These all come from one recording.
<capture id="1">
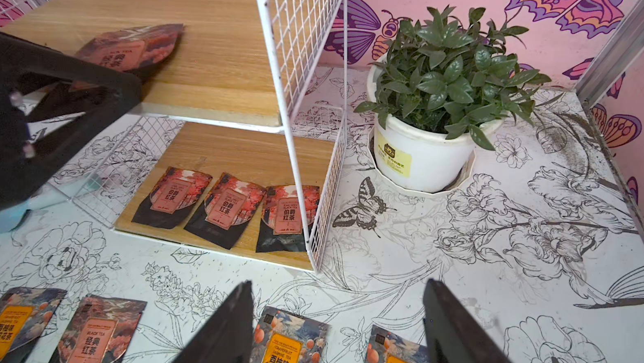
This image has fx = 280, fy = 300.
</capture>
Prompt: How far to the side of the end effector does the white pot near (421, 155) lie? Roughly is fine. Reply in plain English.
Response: It comes to 0.10 metres to the right.

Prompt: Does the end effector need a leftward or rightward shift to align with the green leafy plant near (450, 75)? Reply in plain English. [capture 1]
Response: I'd say right.

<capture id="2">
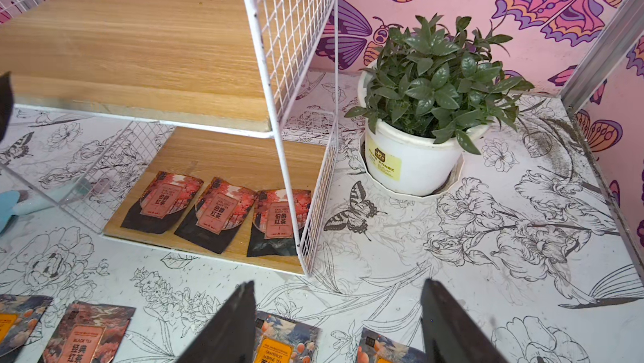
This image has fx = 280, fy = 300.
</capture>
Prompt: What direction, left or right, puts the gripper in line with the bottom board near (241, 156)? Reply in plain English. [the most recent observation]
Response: Left.

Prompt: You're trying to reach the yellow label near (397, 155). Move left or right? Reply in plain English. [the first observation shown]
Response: The answer is right.

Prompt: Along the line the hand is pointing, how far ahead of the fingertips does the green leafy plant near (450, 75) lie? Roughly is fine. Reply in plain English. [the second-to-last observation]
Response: Approximately 0.20 metres.

